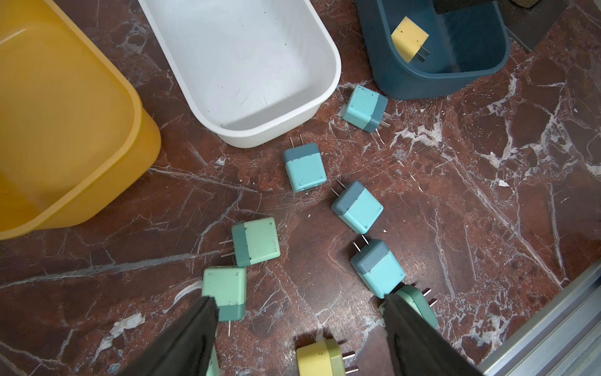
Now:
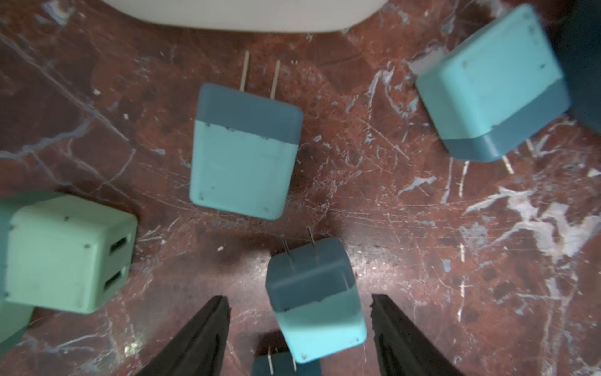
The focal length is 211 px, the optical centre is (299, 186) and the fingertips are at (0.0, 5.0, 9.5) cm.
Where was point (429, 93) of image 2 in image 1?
[348, 118]
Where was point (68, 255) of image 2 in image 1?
[265, 230]
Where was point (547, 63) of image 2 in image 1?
[373, 93]
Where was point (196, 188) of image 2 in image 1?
[296, 182]
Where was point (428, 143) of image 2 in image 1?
[359, 133]
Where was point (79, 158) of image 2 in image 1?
[242, 208]
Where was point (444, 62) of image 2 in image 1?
[346, 108]
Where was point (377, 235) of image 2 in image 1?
[364, 175]
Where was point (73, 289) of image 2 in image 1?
[271, 244]
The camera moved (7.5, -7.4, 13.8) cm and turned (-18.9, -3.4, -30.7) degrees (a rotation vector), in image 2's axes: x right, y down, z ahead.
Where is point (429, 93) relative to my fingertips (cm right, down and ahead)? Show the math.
Same point in image 1: (348, 118)
Lens distortion: small, but non-square pixels can throw off triangulation
Depth by eye ≈ 9.8 cm
Right of the camera ≈ 6.1 cm
Down from the camera ≈ -4.0 cm
From the fingertips = (right, down, depth) − fingertips = (6.1, -4.0, 9.8) − (0.0, 5.0, 9.5) = (6.1, -9.0, 0.3) cm
Is that point where the fingertips would close? no
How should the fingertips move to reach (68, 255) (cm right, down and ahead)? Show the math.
Same point in image 1: (265, 230)
Lens distortion: small
Without the rotation = (265, 230) rotated by (18.9, 3.4, 30.7) degrees = (278, 143)
Disparity in x = 278 − 68 = 210 px
Pixels from centre = 278 − 299 = -21 px
Depth = (focal length × move right − pixels from centre × move ahead) / disparity = (211 × 7.5 − (-21) × 13.8) / 210 = (1582.5 − (-289.8)) / 210 = 1872.3 / 210 = 8.9 cm
Right of the camera ≈ -9.8 cm
Down from the camera ≈ 2.7 cm
From the fingertips = (right, down, depth) − fingertips = (-9.8, 2.7, 8.9) − (0.0, 5.0, 9.5) = (-9.8, -2.3, -0.6) cm
Is that point where the fingertips would close? no
